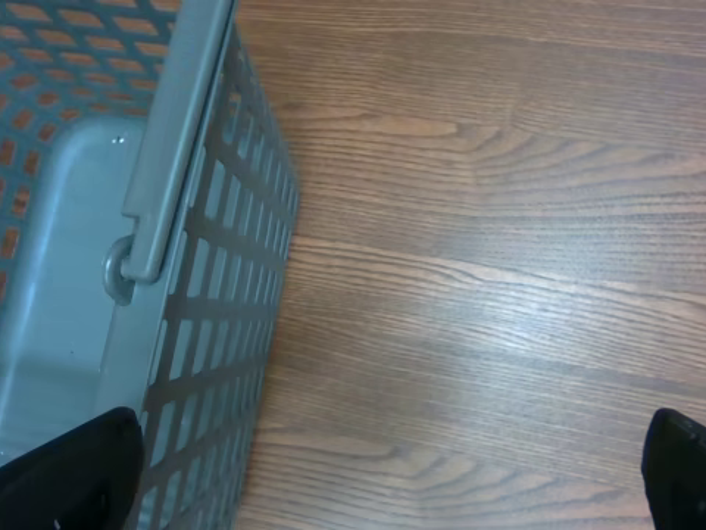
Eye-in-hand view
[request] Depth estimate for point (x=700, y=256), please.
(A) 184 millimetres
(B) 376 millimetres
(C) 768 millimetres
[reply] B
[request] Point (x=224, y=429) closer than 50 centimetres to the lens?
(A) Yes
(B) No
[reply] A
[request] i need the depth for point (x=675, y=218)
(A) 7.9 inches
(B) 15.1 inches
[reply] B
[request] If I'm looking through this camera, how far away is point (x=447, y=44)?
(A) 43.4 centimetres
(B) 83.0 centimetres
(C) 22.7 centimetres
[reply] A
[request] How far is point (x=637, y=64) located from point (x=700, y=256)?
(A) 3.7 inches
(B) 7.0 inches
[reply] B
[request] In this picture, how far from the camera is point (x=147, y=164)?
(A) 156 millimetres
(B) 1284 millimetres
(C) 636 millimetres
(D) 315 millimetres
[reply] A
